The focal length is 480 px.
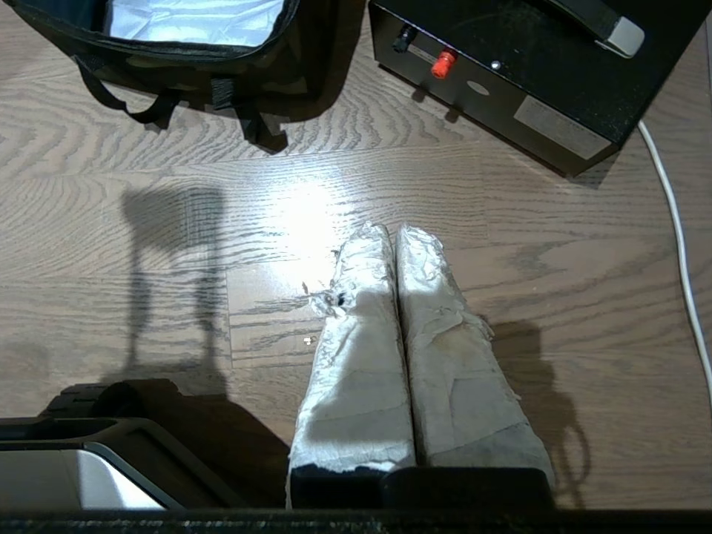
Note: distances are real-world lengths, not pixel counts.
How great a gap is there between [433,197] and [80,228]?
0.46 metres

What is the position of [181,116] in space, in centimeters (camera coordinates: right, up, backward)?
(-22.5, 19.3, -61.1)

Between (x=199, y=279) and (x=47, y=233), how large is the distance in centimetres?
21.7

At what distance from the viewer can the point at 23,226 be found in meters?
0.62

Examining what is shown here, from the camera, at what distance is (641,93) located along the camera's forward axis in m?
0.43

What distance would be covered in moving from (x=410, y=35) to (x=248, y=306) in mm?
361

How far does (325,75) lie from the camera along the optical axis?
60.2 cm

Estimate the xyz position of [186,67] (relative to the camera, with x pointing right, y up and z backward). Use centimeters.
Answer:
(-17.0, 20.0, -47.6)

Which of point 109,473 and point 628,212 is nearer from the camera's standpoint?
point 109,473

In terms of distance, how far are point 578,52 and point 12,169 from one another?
2.265 ft

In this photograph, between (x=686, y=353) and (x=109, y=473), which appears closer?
(x=109, y=473)

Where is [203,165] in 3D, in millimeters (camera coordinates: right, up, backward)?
(-195, 130, -608)

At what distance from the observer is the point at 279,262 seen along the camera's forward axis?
0.60 metres

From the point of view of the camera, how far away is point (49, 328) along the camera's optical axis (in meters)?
0.61

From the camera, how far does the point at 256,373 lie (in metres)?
0.60

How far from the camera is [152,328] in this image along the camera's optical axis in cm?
60.6

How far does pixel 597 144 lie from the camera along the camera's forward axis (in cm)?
44.7

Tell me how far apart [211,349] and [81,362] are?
17.4 cm

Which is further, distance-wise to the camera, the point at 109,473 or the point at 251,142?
the point at 251,142

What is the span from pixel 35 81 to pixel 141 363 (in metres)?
0.40

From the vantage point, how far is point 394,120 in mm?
596
